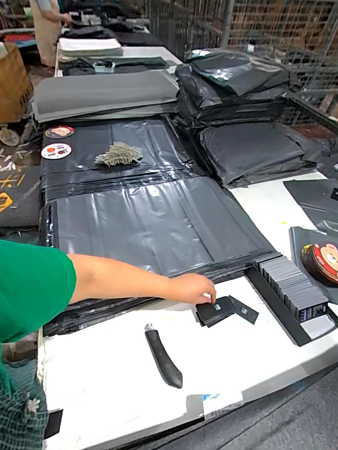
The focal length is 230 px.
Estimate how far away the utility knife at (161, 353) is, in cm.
52.8
